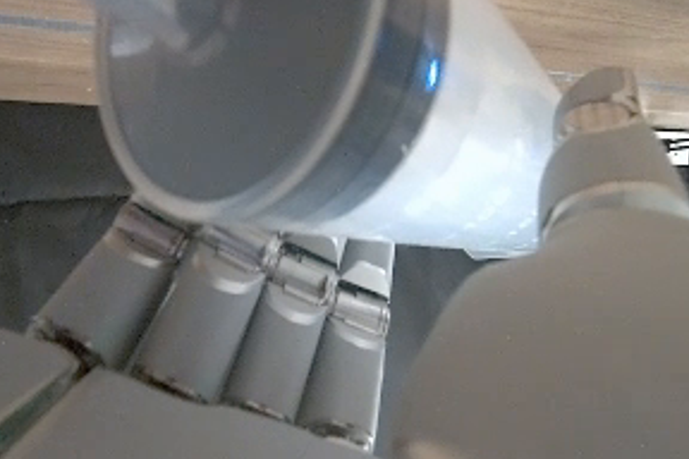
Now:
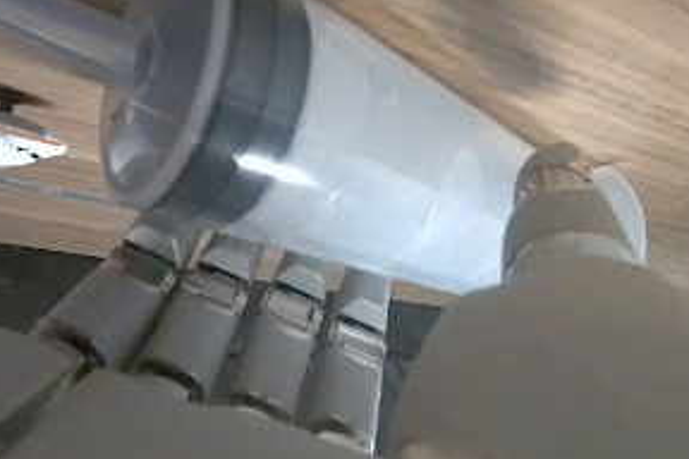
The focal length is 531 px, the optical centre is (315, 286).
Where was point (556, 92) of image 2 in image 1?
out of view
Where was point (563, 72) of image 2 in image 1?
out of view
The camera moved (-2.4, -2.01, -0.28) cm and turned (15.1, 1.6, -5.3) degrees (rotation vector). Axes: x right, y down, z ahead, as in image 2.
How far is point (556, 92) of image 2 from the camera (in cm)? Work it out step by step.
In image 1: out of view, so can't triangulate
Depth by eye: about 14.1 cm
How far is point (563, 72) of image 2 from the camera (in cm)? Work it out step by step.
In image 1: out of view, so can't triangulate
Depth by eye: about 13.1 cm
